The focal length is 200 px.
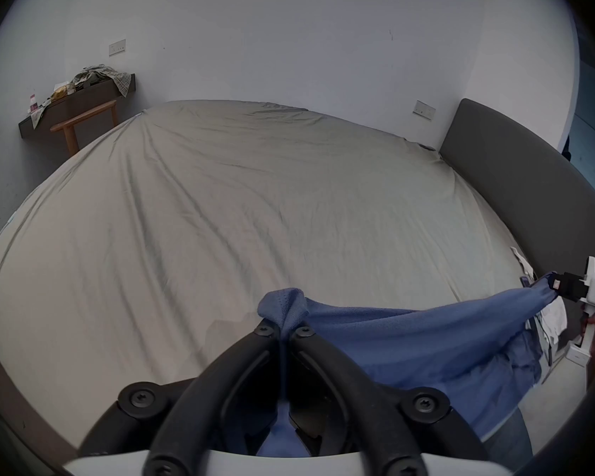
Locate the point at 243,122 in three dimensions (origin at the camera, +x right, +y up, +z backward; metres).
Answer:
(-0.215, 0.470, -0.713)

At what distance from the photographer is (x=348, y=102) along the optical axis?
40.62 inches

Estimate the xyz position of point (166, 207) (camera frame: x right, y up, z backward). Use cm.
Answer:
(-24.7, 5.7, -32.6)

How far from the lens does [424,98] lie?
94.5cm

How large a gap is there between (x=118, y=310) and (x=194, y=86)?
1341mm

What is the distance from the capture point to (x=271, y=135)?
647mm

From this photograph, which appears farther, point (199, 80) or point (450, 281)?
point (199, 80)

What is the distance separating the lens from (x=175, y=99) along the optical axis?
0.957 meters

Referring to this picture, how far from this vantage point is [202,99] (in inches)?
38.73

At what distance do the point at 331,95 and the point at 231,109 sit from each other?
0.605m

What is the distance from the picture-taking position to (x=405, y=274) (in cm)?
33.2

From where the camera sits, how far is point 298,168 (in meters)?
0.508

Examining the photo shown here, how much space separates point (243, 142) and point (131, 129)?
55.6 centimetres

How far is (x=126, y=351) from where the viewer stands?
15.9 cm

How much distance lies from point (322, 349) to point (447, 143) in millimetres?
1627

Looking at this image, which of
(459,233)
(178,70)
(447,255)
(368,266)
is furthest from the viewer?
(178,70)

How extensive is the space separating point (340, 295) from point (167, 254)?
26.6cm

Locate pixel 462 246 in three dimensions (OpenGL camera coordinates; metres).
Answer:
(0.455, -0.029, -0.435)

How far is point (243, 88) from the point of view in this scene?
96.3 centimetres

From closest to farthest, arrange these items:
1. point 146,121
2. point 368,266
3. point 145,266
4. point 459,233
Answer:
point 145,266 → point 368,266 → point 459,233 → point 146,121

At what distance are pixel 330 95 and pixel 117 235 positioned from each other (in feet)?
4.106

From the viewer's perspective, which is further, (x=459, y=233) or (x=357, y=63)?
(x=357, y=63)

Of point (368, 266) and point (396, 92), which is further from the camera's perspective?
point (396, 92)
